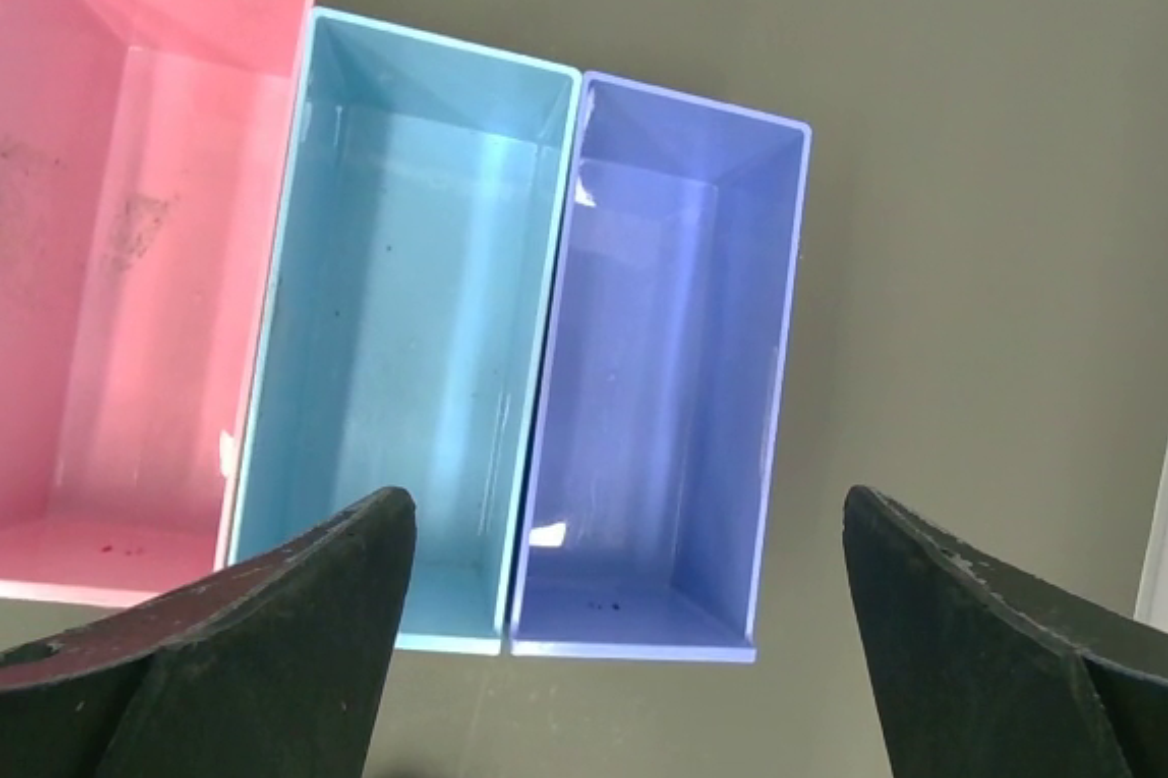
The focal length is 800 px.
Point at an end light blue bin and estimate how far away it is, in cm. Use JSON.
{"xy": [676, 261], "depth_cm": 31.3}
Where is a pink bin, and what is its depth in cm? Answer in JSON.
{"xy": [147, 62], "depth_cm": 26.3}
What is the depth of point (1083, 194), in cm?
36.2
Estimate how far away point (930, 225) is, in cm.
34.2
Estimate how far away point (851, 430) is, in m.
0.333
